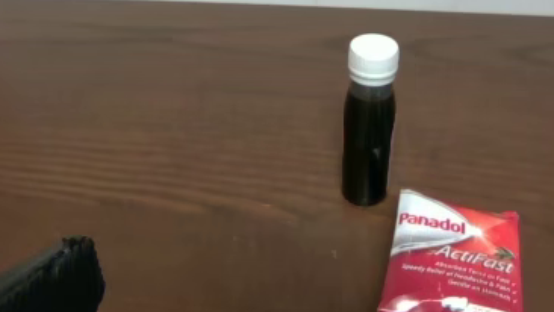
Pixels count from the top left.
(1) is the white cap seen at x=373, y=50 too far away for the fingertips if they can only reach 120 mm?
Solution: Yep.
(2) Which direction on screen, down or up, brings the red Panadol packet seen at x=450, y=308 to the white cap seen at x=373, y=50?
Solution: Up.
(3) Based on the image, should the gripper go right or left to line up with the red Panadol packet seen at x=450, y=308?
Solution: Right.
